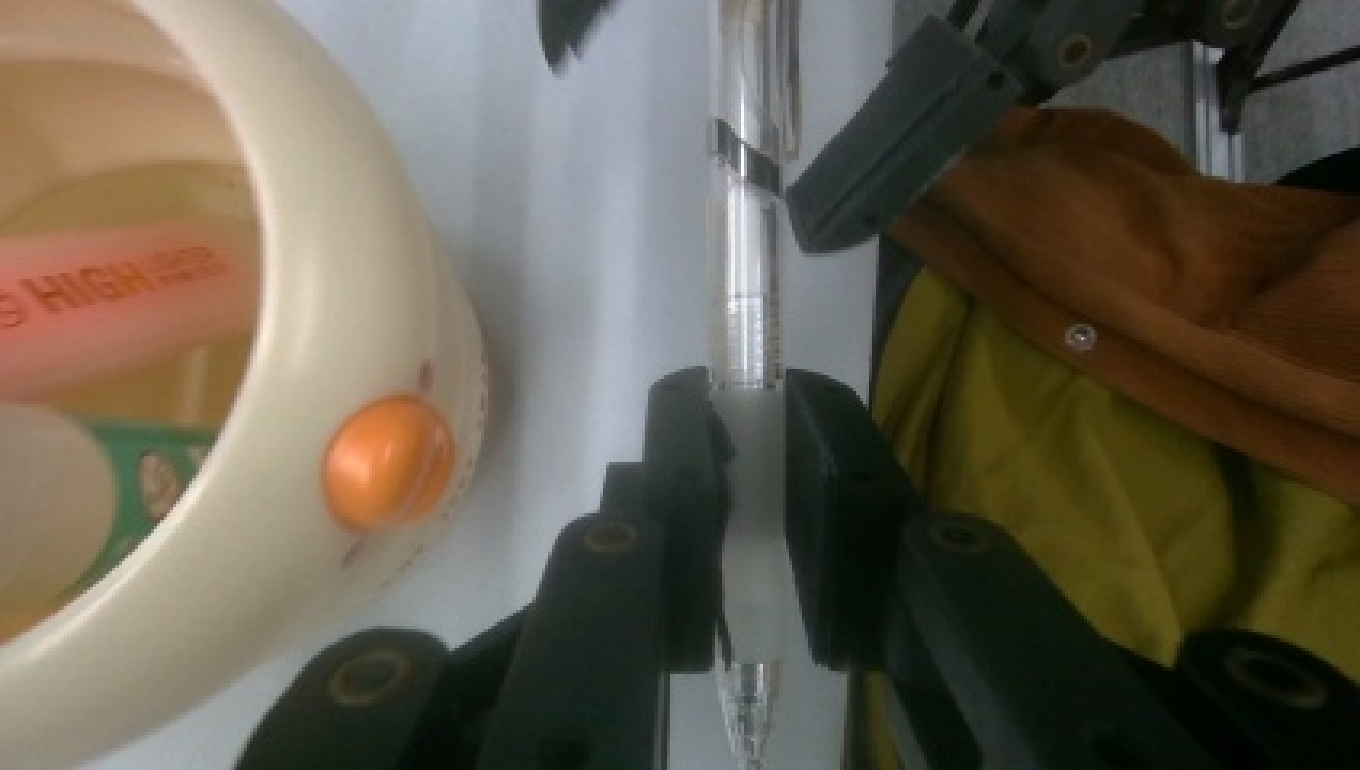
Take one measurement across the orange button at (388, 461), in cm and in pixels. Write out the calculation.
Actual span ≈ 1.6 cm
Endpoints: (373, 402), (404, 524)
Span in the image = √((404 − 373)² + (524 − 402)²) = 126 px
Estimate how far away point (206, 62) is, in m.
0.08
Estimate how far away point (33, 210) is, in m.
0.12
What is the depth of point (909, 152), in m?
0.10
